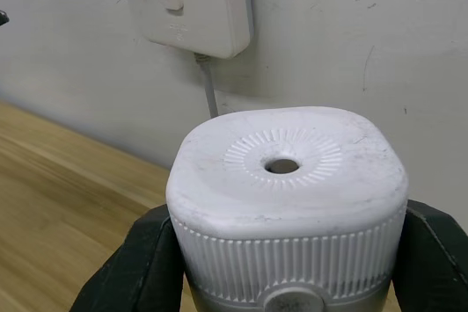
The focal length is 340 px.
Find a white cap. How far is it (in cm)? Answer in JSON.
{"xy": [290, 251], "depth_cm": 6.7}
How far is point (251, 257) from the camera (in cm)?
6.8
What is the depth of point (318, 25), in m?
0.198
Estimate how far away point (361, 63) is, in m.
0.199
